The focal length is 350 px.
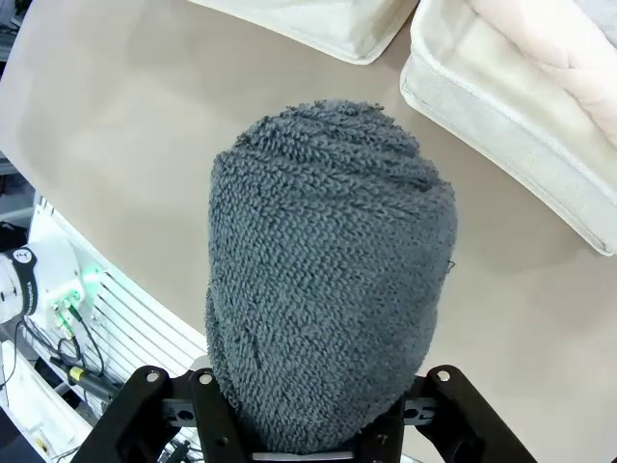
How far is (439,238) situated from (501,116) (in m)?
0.147

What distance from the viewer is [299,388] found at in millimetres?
79

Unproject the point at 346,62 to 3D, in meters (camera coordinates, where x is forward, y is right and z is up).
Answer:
(0.289, 0.033, 0.159)

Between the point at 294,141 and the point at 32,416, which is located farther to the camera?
the point at 32,416

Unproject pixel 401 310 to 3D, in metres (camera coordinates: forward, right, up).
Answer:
(0.080, 0.022, -0.017)

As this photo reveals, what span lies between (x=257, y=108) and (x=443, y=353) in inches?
12.01

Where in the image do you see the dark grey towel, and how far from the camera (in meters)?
(328, 280), 0.075 meters

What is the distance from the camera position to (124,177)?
364mm

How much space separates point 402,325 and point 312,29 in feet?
0.872

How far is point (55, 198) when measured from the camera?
398 mm

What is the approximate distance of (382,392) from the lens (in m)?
0.083

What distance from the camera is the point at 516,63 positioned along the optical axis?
0.250m

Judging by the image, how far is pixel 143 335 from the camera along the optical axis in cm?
59.5

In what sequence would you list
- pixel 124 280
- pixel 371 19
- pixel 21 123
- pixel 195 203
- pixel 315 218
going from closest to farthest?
pixel 315 218, pixel 371 19, pixel 195 203, pixel 21 123, pixel 124 280

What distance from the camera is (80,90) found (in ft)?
1.164

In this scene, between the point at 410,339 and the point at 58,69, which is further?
the point at 58,69

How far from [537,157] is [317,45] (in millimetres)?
211

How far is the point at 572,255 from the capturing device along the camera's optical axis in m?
0.277
